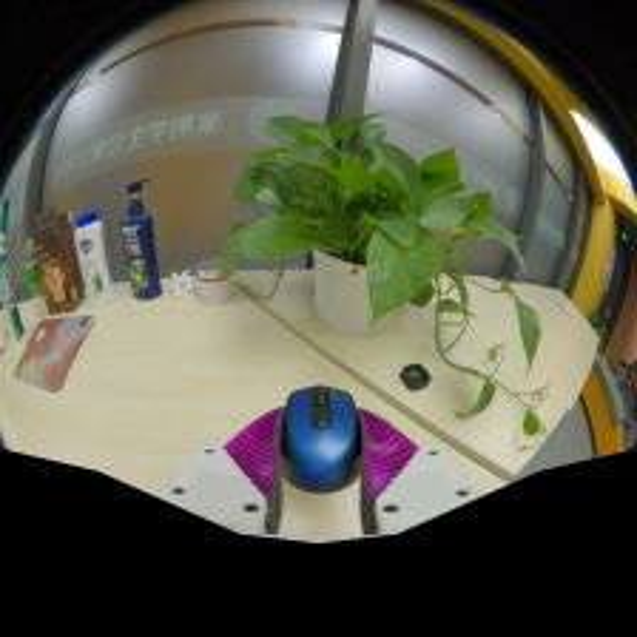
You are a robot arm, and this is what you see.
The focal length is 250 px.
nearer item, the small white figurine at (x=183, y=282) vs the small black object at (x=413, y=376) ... the small black object
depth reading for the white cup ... 0.414 meters
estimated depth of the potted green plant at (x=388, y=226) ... 0.231 meters
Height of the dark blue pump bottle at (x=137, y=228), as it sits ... 0.177 meters
